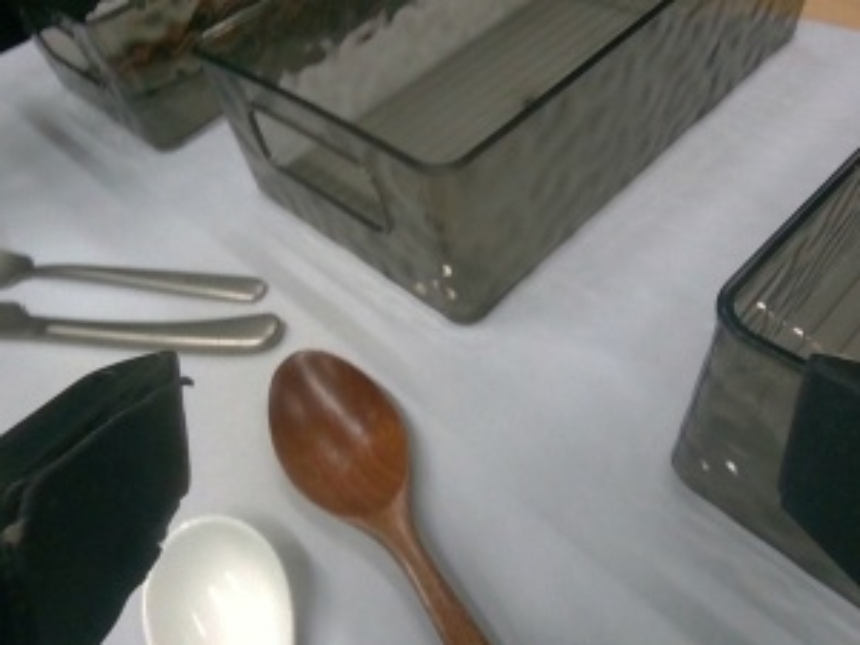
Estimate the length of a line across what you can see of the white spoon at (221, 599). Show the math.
Physical size ≈ 4.3 cm
Endpoints: (141, 599), (292, 599)
Size in the image = 292 - 141 = 151 px
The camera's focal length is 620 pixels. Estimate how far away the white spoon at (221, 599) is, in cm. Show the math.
Depth = focal length * physical size / size in the image = 620 * 4.3 / 151 = 17.7 cm
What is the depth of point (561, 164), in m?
0.22
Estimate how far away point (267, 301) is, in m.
0.27
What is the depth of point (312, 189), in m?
0.26
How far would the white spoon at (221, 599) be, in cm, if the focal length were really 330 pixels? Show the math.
Depth = focal length * physical size / size in the image = 330 * 4.3 / 151 = 9.4 cm
